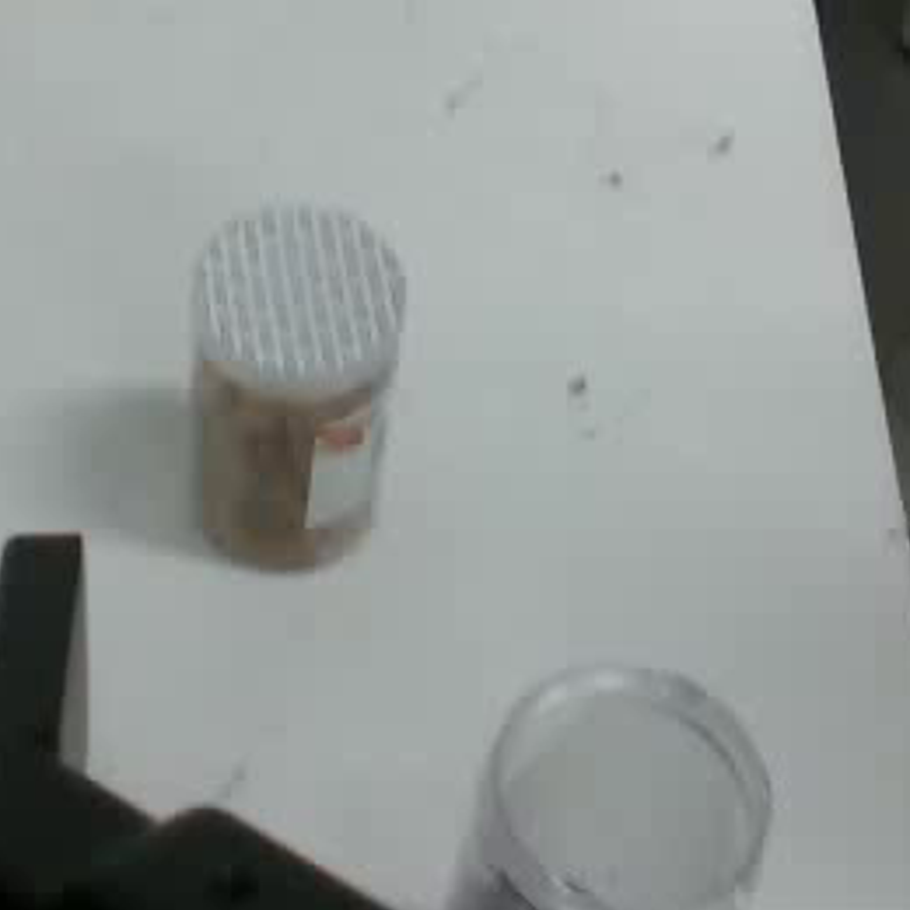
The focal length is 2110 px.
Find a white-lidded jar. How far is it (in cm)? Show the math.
Position in the image: (299, 288)
Edges: (194, 386), (390, 386)
Apparent size = 390 - 194 = 196 px
Actual size: about 6.0 cm
Depth = focal length * actual size / apparent size = 2110 * 6.0 / 196 = 64.6 cm
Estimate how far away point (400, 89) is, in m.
0.83
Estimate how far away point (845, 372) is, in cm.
74.8
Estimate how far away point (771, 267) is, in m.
0.78
